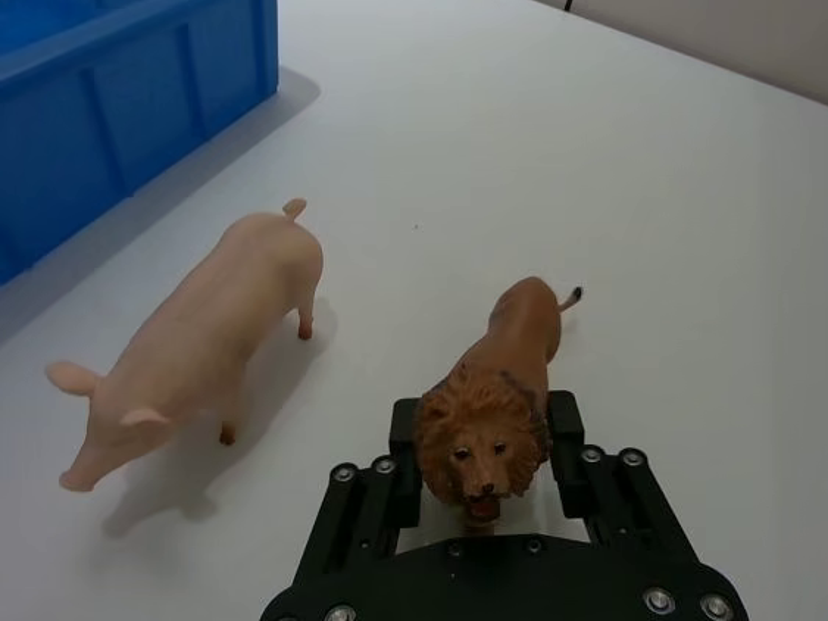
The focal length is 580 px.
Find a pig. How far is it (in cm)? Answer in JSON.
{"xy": [181, 364], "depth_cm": 13.7}
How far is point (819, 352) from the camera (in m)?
0.248
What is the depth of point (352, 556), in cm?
11.9
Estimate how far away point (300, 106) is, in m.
0.300
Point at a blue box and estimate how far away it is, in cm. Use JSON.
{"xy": [138, 18], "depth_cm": 19.6}
